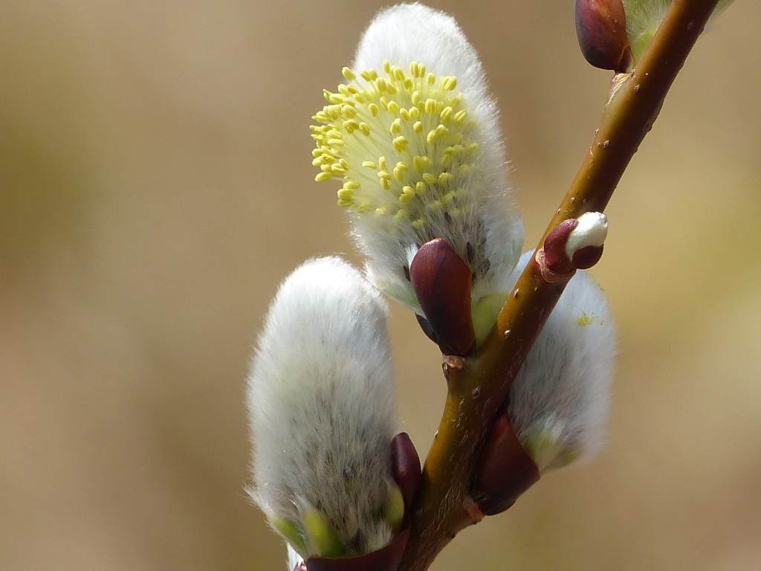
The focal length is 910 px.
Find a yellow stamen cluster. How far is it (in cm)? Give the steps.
Position in the image: (398, 145)
Edge pixels: (325, 91), (468, 205)
Size in the image = √((468 - 325)² + (205 - 91)²) = 183 px
Physical size ≈ 1.5 cm
Distance = focal length · physical size / size in the image = 910 · 1.5 / 183 = 7.5 cm
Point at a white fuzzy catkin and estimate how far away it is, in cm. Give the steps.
Position in the image: (324, 408)
Edge pixels: (322, 259), (331, 554)
Size in the image = √((331 - 322)² + (554 - 259)²) = 295 px
Physical size ≈ 2.4 cm
Distance = focal length · physical size / size in the image = 910 · 2.4 / 295 = 7.4 cm
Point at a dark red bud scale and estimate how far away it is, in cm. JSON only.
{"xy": [444, 294], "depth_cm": 6.9}
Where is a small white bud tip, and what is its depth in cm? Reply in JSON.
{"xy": [588, 233], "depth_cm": 6.5}
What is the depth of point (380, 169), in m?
0.073
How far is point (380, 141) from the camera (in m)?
0.074
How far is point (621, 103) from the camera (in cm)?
6.8
